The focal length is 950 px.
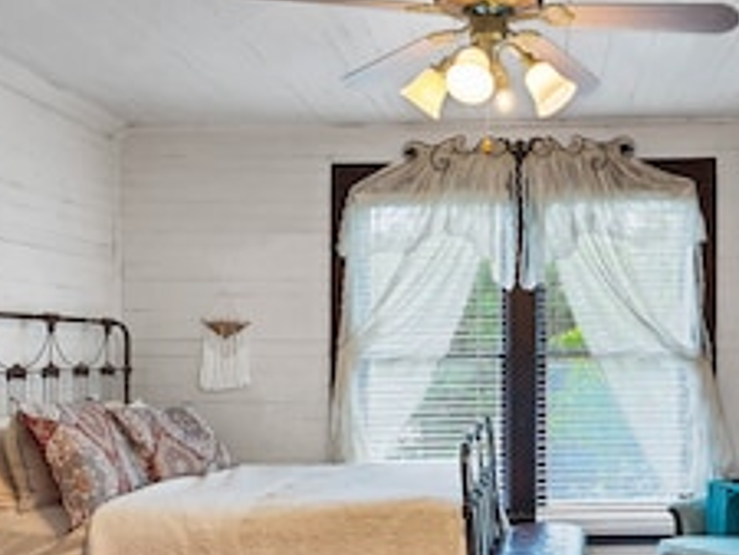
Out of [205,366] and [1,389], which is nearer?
[1,389]

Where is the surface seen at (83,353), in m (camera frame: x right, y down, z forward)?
(-1.43, 0.41, 5.20)

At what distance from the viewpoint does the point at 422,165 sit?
5.40 meters

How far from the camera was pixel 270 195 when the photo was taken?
18.3 ft

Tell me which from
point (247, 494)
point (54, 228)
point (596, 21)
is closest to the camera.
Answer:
point (596, 21)

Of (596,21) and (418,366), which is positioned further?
(418,366)

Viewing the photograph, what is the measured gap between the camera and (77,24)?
4.07 metres

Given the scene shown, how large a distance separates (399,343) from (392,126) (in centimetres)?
120

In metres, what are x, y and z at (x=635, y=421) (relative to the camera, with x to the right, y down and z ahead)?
(1.49, 0.80, 5.11)

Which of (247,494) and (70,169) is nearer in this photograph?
(247,494)

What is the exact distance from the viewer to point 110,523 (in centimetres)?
366

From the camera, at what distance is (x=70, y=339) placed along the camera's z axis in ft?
16.7

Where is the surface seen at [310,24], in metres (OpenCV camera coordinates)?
(-0.20, -0.95, 3.91)

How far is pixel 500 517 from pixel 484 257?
1471mm

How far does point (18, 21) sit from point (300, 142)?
182cm

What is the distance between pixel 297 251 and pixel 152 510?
7.07ft

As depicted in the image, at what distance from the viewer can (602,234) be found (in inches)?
202

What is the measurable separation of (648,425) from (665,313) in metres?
0.63

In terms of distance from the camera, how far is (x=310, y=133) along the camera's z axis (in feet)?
18.3

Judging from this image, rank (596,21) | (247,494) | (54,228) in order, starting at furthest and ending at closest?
(54,228) > (247,494) > (596,21)

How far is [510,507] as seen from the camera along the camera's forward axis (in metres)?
5.21

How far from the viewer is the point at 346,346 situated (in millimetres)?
5354

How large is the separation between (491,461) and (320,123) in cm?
212
